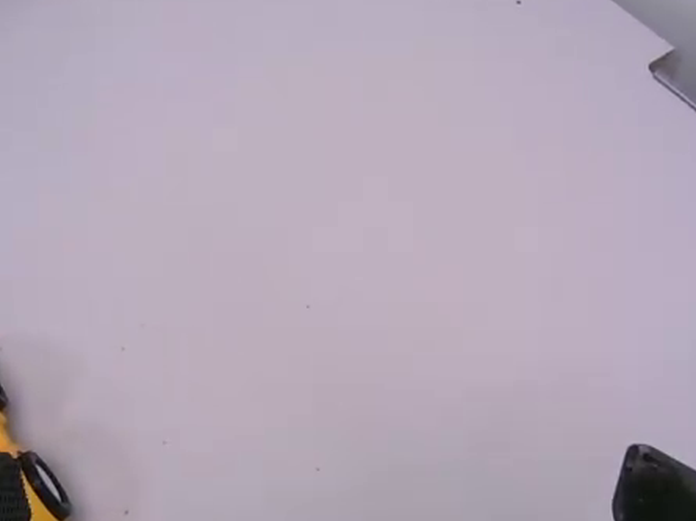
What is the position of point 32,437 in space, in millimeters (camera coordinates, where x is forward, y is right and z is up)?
(223, -119, -66)

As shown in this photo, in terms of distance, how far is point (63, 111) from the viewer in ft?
0.97

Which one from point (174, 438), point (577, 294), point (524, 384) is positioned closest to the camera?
point (174, 438)

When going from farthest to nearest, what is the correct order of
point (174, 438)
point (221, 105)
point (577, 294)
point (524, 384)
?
point (221, 105) → point (577, 294) → point (524, 384) → point (174, 438)

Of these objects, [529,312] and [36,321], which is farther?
[529,312]

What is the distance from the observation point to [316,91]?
320mm

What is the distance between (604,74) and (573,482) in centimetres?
22.8

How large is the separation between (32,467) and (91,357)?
54 millimetres

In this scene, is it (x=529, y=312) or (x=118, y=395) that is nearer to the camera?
(x=118, y=395)

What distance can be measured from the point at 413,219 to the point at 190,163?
0.358 feet

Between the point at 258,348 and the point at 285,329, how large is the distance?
0.045 ft

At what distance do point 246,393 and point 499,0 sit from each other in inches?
11.01

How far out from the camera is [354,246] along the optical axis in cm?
27.7

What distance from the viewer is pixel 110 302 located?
0.826 ft

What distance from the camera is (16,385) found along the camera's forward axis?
0.759ft

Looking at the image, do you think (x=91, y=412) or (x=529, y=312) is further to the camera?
(x=529, y=312)

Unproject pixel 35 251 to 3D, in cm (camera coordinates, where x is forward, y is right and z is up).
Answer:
(26.0, -13.6, 0.4)

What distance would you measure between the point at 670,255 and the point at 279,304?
0.18m

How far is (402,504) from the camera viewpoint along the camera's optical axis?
0.742ft

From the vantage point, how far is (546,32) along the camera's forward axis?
14.29 inches

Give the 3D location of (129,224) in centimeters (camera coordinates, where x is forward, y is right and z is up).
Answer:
(27.1, -9.8, 1.6)

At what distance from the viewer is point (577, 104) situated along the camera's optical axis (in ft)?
1.10

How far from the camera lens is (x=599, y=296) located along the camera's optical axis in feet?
0.91
